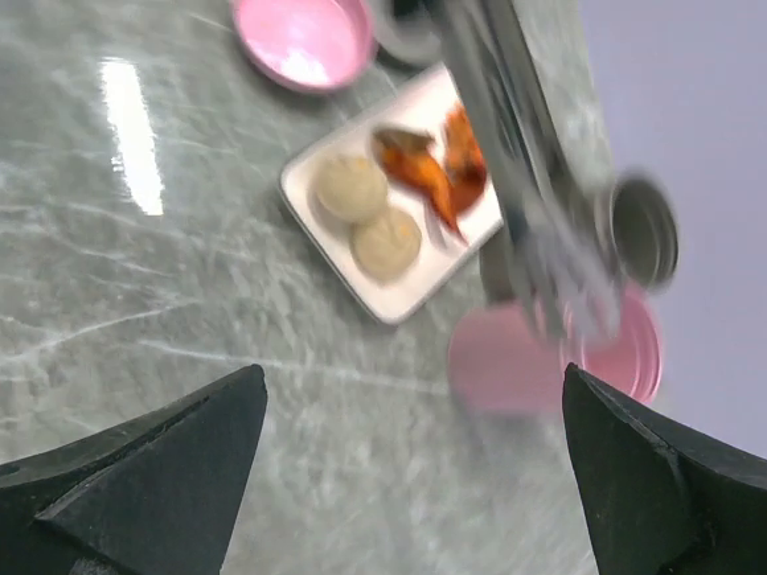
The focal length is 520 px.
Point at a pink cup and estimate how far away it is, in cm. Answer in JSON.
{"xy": [505, 370], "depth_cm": 43.1}
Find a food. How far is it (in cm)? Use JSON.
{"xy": [385, 245], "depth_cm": 42.0}
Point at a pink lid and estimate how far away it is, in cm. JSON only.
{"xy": [311, 45], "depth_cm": 43.9}
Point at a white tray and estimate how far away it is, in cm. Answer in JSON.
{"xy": [421, 106], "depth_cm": 49.1}
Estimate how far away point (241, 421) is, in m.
0.130
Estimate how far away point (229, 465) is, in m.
0.124
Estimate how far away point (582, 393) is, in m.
0.129
